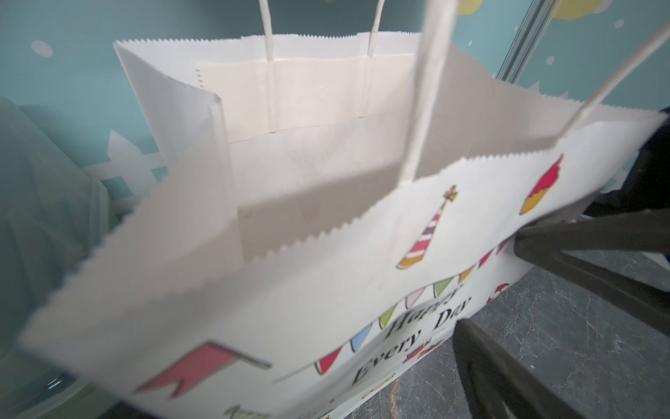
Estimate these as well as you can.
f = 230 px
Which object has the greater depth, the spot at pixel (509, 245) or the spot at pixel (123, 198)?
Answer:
spot at pixel (123, 198)
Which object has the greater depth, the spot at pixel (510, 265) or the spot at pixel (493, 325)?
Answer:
spot at pixel (493, 325)
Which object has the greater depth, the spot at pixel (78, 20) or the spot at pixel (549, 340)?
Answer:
spot at pixel (549, 340)
